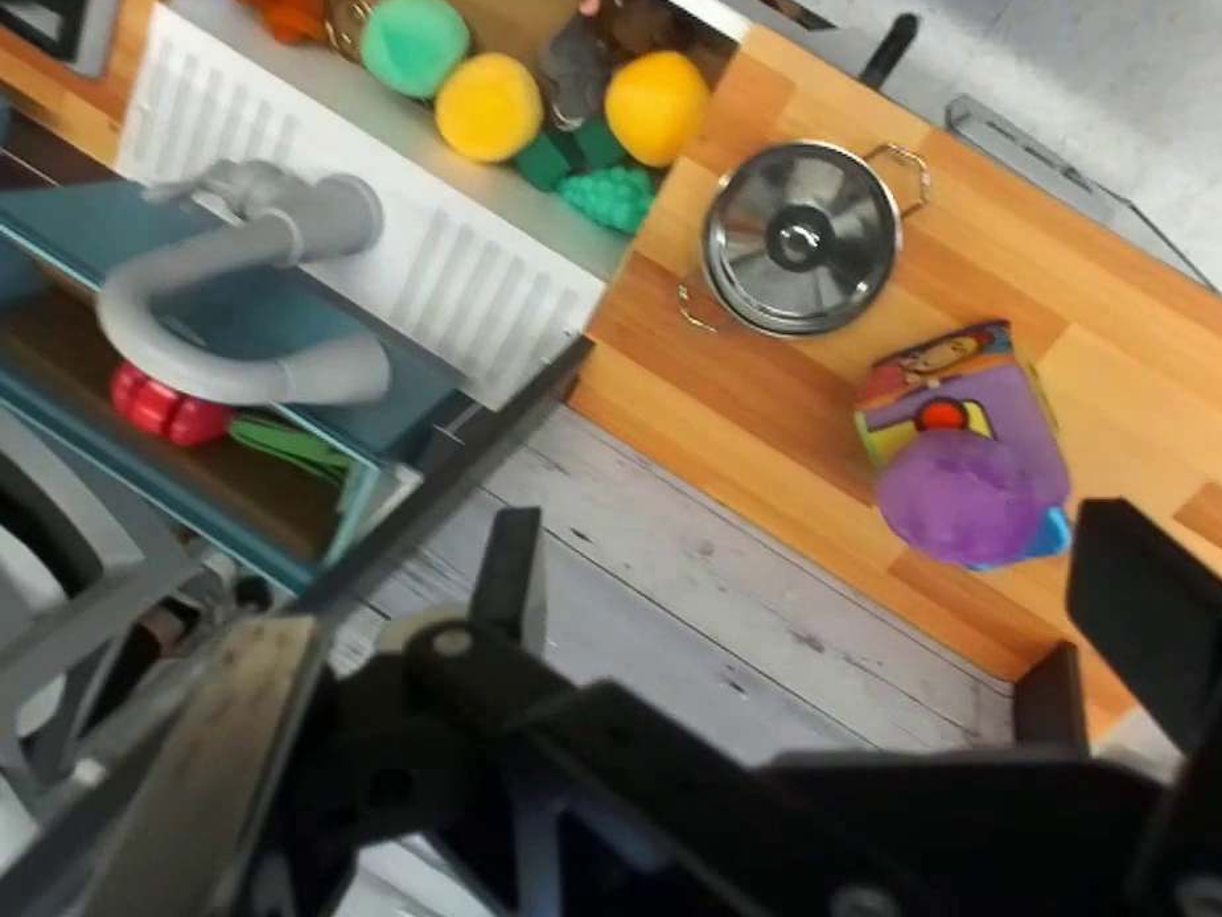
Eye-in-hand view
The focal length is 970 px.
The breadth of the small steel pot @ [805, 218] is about 4.0in.
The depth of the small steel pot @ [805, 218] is 20.0in.
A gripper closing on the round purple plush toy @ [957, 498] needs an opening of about 2.7in.
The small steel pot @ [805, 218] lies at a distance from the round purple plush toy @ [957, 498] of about 6.9in.
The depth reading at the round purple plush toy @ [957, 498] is 16.4in.
